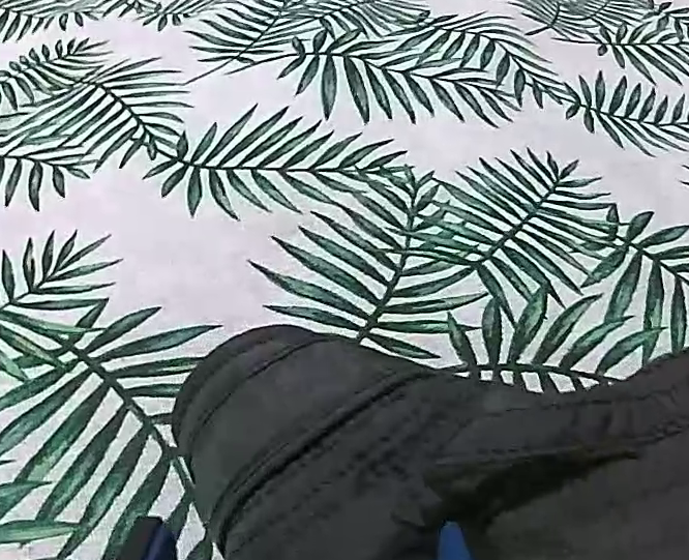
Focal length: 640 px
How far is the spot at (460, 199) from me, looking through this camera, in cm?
24.9
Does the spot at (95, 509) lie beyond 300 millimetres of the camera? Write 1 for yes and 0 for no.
0
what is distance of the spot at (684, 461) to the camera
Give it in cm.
13.7
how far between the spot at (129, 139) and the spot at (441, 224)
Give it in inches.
5.6
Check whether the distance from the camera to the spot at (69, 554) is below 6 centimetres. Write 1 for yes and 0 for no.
0
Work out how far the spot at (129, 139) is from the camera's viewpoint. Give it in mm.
272
